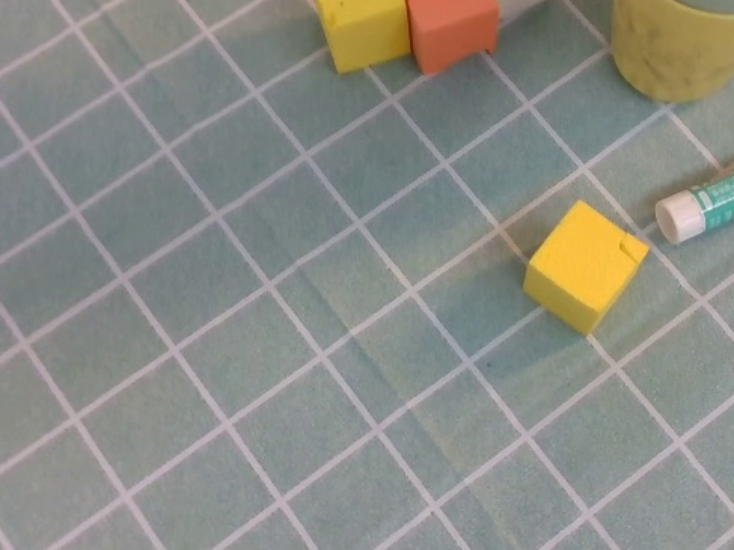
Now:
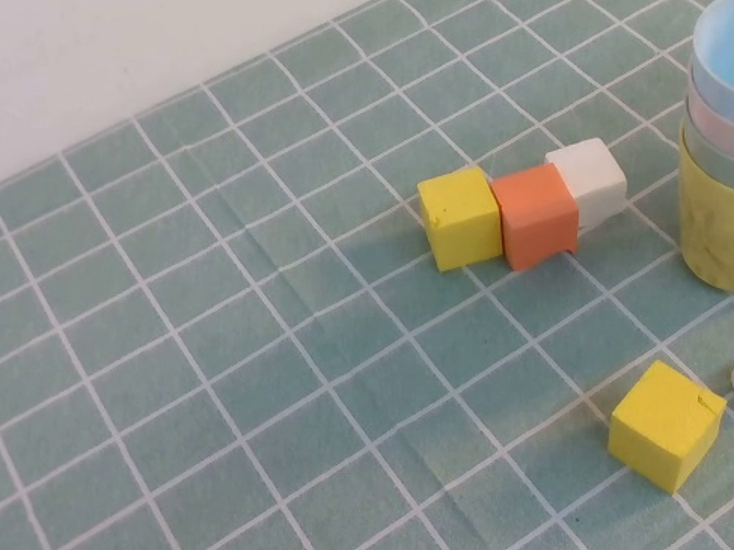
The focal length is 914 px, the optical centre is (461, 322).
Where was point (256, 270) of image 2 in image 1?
[120, 66]
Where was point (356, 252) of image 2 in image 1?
[238, 44]
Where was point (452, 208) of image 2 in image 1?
[351, 1]
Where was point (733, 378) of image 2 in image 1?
[657, 210]
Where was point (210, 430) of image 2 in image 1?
[84, 266]
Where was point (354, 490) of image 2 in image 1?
[253, 335]
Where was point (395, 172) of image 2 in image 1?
out of view
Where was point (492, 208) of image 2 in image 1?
[398, 3]
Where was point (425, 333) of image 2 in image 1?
[324, 152]
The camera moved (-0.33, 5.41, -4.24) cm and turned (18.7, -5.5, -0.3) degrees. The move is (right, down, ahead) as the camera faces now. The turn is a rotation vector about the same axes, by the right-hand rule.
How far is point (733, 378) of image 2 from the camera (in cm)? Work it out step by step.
Same point in image 1: (657, 210)
Lens distortion: small
With the camera's turn undone = (657, 210) rotated by (-18.7, 5.5, 0.3) degrees = (755, 514)
Shift in y = 514 - 378 = 136 px
Pixels from centre = 514 - 322 = 192 px
Depth = (focal length × move down - pixels from centre × move ahead) / shift = (914 × 5.41 - 192 × (-4.24)) / 136 = (4944.74 - (-814.08)) / 136 = 5758.82 / 136 = 42.3 cm
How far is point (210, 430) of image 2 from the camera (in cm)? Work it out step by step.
Same point in image 1: (84, 266)
Lens distortion: small
With the camera's turn undone = (84, 266) rotated by (-18.7, 5.5, 0.3) degrees = (173, 565)
Shift in y = 565 - 430 = 135 px
Pixels from centre = 565 - 322 = 243 px
Depth = (focal length × move down - pixels from centre × move ahead) / shift = (914 × 5.41 - 243 × (-4.24)) / 135 = (4944.74 - (-1030.32)) / 135 = 5975.06 / 135 = 44.3 cm
